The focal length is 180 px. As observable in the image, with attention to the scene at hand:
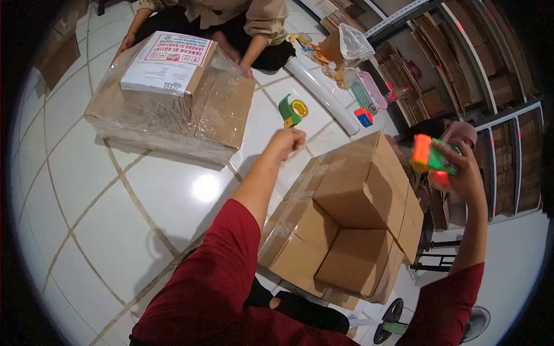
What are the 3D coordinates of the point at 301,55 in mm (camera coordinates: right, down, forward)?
(104, -685, 856)

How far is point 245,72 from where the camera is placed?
0.44 meters

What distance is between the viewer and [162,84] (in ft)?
0.74

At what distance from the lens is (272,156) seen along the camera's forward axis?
1.192 ft

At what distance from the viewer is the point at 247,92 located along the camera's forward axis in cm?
43.3

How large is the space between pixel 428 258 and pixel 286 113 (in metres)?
1.74

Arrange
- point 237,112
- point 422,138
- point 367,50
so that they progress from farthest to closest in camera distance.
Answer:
point 367,50 > point 237,112 > point 422,138

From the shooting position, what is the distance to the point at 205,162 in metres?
0.51

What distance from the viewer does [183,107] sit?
27.3cm

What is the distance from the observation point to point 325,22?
38.63 inches

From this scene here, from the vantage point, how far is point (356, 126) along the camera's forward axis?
0.90 metres

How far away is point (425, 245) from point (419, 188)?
83.5cm

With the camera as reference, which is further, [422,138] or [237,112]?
[237,112]

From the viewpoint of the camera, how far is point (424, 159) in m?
0.24

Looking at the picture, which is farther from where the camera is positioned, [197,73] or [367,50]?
[367,50]

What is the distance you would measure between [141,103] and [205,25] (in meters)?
0.48

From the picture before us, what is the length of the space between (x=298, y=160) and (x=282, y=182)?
11.2 centimetres

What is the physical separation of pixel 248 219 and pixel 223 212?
0.05m

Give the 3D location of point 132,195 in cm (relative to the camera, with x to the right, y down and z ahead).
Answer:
(-42.6, 6.2, 36.4)

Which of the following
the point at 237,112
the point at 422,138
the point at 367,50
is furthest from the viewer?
the point at 367,50

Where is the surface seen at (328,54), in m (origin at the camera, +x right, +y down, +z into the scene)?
(0.296, -0.784, 0.954)

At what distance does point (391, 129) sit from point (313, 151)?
92.5 centimetres
